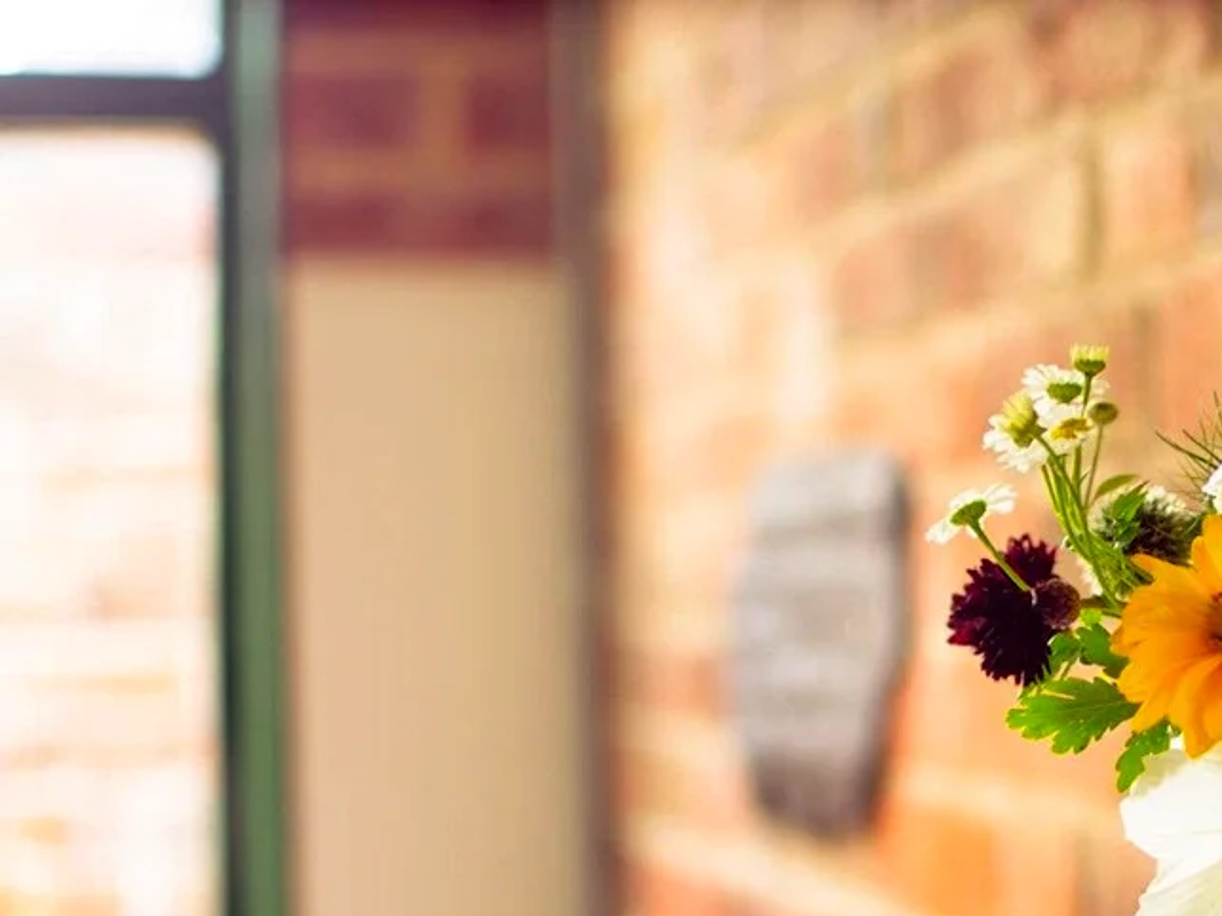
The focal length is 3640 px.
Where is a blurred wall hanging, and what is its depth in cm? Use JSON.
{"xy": [820, 637], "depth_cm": 198.4}
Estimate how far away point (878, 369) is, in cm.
192.6
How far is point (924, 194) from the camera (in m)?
1.849
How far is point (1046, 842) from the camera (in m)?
1.654
